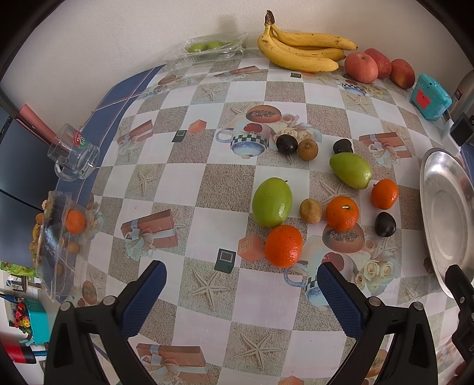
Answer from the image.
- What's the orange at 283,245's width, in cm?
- Roughly 3.3 cm.
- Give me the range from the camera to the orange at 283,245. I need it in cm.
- Roughly 15.3 cm.
